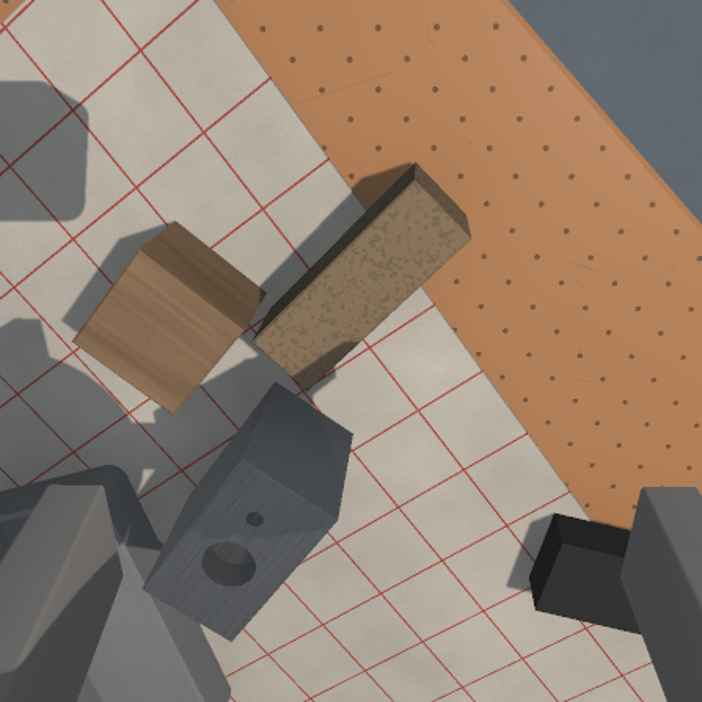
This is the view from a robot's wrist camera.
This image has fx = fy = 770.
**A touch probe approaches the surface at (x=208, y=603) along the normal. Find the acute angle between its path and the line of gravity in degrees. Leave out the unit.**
0

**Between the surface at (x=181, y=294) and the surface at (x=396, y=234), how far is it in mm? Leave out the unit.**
72

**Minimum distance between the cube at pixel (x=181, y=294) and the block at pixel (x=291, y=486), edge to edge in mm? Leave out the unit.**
25

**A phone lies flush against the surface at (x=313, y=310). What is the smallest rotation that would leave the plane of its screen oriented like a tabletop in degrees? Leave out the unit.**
0

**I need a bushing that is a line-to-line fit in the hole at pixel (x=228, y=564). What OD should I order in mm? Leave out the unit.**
19

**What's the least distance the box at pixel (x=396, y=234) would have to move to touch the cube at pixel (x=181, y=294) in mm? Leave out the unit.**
5

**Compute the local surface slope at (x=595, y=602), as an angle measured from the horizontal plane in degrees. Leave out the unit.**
0

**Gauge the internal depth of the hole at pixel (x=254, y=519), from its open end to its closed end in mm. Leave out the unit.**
5

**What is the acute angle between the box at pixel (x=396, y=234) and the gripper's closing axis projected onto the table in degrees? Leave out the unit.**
46

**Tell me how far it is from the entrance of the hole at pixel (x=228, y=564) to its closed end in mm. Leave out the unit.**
12

